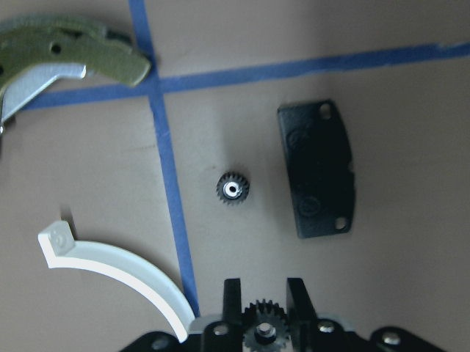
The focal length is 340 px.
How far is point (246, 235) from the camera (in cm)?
24.2
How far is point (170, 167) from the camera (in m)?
0.23
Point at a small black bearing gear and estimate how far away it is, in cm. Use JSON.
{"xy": [232, 188], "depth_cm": 22.8}
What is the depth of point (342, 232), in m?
0.23
